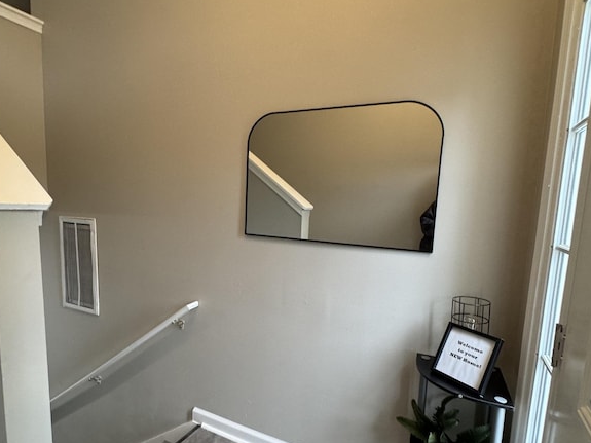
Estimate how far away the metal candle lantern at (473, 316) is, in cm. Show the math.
Endpoints: (450, 314), (490, 314)
Physical span ≈ 16.6 cm
Span in pixels = 490 - 450 = 40 px
Focal length ≈ 350 px
Distance = focal length × physical span / span in pixels = 350 × 16.6 / 40 = 145.3 cm
